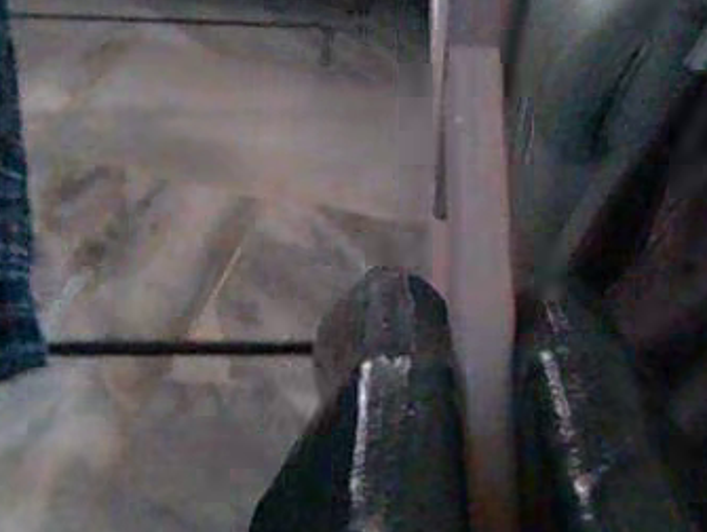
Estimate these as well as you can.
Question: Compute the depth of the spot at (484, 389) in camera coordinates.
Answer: Approx. 7.4cm

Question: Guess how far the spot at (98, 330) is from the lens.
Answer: Approx. 87.8cm

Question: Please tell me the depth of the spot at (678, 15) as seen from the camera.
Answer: Approx. 66.4cm

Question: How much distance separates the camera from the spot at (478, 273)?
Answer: Approx. 8.1cm

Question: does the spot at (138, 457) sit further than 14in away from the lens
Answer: Yes

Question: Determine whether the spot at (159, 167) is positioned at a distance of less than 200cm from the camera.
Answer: Yes

